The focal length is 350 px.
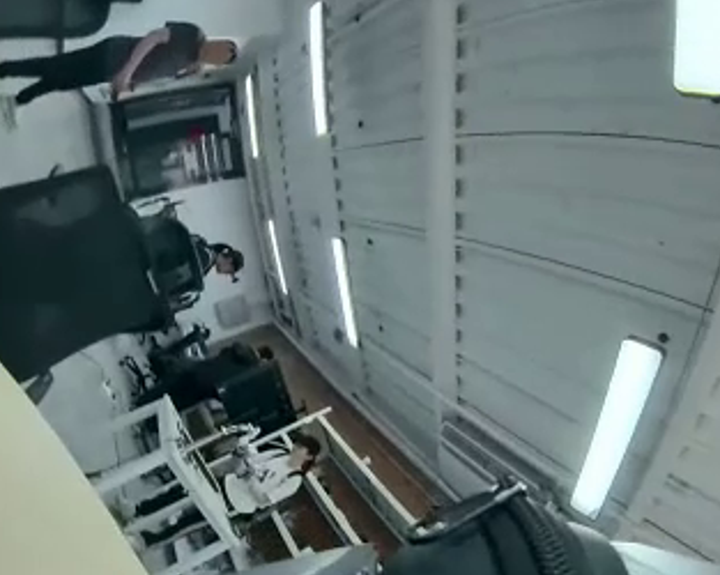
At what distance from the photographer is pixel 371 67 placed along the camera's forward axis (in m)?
2.955

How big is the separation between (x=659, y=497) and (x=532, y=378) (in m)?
1.148

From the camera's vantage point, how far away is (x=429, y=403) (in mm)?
3306

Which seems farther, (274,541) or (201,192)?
(201,192)

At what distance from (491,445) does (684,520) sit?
154.7 cm

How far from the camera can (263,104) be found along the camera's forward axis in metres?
5.174

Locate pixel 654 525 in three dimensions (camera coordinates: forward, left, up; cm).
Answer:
(126.7, -174.0, -142.8)

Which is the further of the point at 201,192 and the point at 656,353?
the point at 201,192

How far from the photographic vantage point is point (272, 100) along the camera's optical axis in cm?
519.7

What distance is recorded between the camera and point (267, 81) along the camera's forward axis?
5.104 meters

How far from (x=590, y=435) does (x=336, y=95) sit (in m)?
3.810

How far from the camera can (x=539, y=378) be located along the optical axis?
6.589 feet

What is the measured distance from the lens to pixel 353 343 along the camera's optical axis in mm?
3740

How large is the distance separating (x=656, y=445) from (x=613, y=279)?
0.902 meters

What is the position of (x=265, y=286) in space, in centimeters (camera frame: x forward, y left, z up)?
(645.4, 165.8, 4.3)

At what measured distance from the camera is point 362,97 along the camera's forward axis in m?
3.181

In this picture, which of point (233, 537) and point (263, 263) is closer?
point (233, 537)

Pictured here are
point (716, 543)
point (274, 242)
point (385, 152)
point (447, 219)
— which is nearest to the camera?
point (716, 543)

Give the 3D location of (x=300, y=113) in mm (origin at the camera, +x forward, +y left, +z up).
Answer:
(4441, 803, 2139)

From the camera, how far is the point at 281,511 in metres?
2.805

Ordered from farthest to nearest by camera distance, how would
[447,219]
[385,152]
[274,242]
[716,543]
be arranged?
[274,242] > [385,152] > [447,219] > [716,543]

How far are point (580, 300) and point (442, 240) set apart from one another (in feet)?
3.587

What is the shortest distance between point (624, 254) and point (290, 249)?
4.949 m
